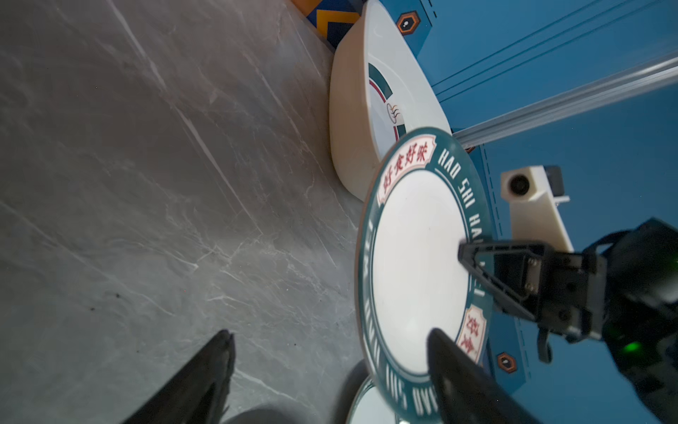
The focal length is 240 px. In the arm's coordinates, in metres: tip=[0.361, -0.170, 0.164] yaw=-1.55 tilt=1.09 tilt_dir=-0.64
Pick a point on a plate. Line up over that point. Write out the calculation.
Plate: at (427, 212)
Going straight down, the gripper lands at: (181, 319)
Error right in the image ≈ 0.102 m
Error up in the image ≈ 0.072 m
Image right, in the arm's axes = (cos(yaw), sin(yaw)) = (cos(-1.55), sin(-1.55)) = (0.021, -1.000)
Image up, in the arm's axes = (-sin(yaw), cos(yaw)) = (1.000, 0.021)
Move = error right × image right + error up × image up = 0.102 × (0.021, -1.000) + 0.072 × (1.000, 0.021) = (0.074, -0.100) m
Goal = tip + move = (0.361, -0.170) + (0.074, -0.100) = (0.435, -0.270) m
Length of the move = √(0.074² + (-0.100)²) = 0.124 m
Lined up to begin with (within 0.02 m)? 0.124 ≥ 0.02, so no
